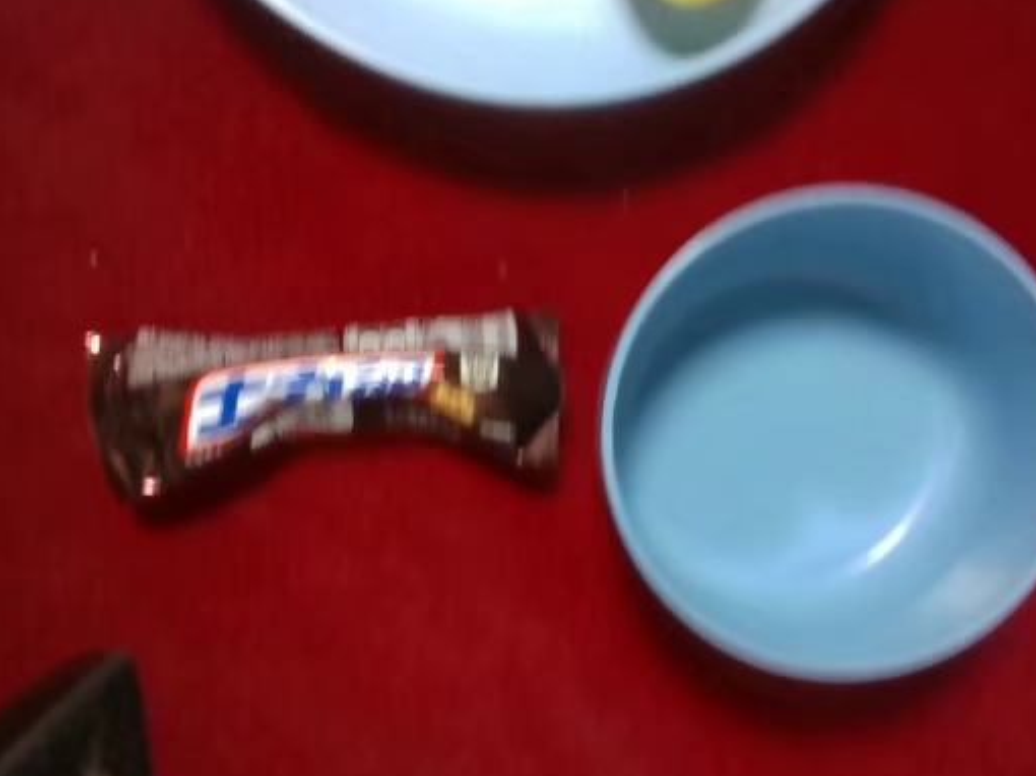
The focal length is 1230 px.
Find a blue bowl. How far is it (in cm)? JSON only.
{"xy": [844, 405], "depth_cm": 33.2}
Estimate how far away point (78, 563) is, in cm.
31.8
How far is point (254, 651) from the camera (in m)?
0.32
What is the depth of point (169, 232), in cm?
31.8
